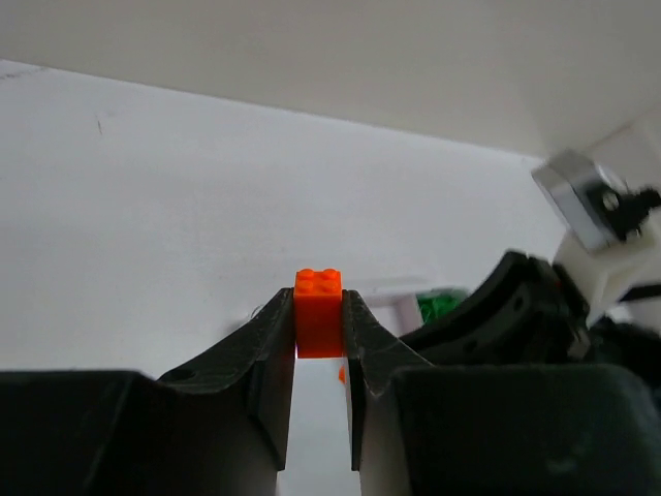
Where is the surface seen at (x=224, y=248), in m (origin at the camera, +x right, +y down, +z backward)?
(-0.108, -0.005, -0.403)

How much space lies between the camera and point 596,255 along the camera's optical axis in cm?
18.9

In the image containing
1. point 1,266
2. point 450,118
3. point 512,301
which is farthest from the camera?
point 450,118

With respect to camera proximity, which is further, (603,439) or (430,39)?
(430,39)

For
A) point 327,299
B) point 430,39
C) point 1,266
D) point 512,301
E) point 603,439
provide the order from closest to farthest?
point 603,439, point 327,299, point 512,301, point 1,266, point 430,39

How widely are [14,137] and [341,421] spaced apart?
1.276 ft

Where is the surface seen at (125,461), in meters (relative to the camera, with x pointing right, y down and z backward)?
(-0.017, 0.017, -0.032)

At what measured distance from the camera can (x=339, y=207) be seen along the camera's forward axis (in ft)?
1.626

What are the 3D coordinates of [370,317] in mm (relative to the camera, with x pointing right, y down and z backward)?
(10, 17, -111)

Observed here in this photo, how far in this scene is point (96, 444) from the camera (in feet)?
0.100

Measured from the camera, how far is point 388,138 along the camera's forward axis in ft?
1.966

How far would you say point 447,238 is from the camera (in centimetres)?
56.6

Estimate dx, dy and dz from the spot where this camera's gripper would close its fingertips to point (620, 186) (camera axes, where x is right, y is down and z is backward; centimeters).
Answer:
(13.3, -4.6, -2.8)

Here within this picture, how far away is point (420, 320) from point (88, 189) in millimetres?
346

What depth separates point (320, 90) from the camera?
50.4cm

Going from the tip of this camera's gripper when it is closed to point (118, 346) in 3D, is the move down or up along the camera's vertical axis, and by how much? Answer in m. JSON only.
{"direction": "down", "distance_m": 0.059}

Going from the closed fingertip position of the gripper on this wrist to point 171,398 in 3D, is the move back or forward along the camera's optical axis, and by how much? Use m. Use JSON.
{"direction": "back", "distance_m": 0.110}

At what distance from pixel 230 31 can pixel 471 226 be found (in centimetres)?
40.9

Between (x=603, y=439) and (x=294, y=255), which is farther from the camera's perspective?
(x=294, y=255)

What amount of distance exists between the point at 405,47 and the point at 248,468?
19.50 inches

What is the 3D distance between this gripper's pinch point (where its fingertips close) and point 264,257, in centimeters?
27.8

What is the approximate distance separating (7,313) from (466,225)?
1.764 feet

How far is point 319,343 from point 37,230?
31.1 centimetres

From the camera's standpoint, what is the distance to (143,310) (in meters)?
0.343

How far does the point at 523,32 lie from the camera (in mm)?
485

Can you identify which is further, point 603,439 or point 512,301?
point 512,301

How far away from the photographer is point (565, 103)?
64.8cm
